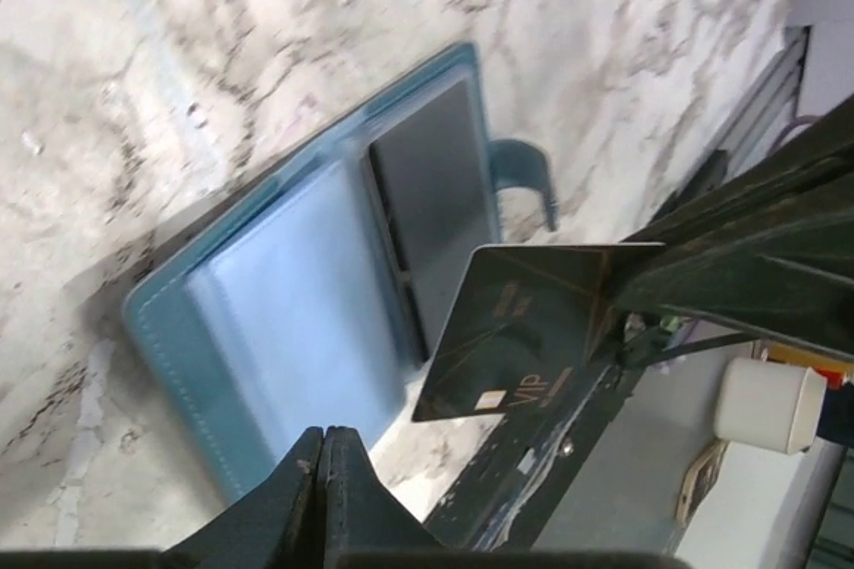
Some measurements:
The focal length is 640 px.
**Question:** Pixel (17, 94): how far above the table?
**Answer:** About 0.0 centimetres

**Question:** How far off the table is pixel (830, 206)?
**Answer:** About 12.1 centimetres

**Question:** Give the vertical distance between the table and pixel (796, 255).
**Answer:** About 11.6 centimetres

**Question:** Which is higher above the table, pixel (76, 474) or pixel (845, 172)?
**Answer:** Pixel (845, 172)

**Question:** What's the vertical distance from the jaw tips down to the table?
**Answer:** About 4.6 centimetres

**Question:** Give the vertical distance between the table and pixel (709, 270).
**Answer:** About 9.9 centimetres

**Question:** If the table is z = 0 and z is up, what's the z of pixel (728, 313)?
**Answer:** About 10.3 centimetres

